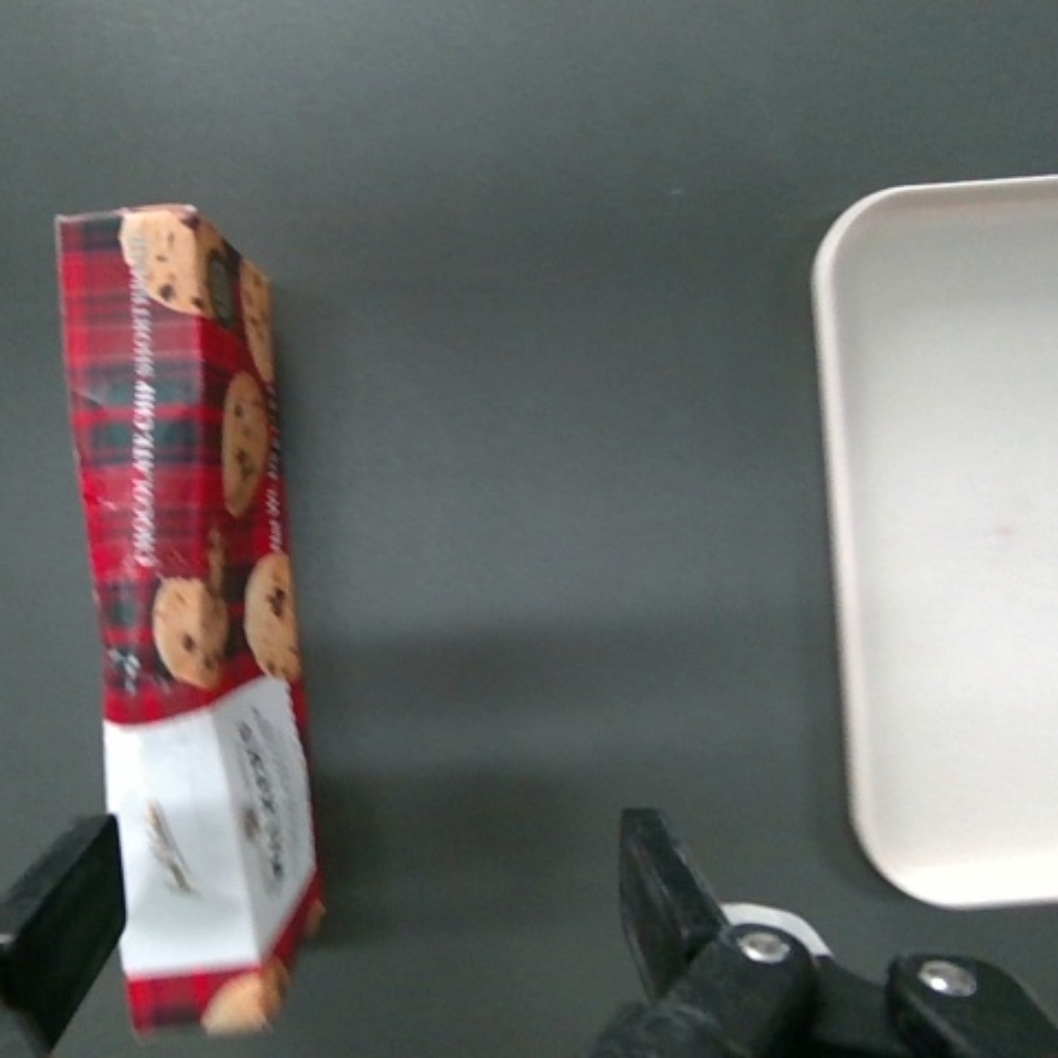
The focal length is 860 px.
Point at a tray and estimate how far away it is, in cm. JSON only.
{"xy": [984, 554], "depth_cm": 31.4}
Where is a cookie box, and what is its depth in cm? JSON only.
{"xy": [190, 598], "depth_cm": 23.0}
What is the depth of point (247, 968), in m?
0.228
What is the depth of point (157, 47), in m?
0.309
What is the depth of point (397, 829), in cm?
31.2
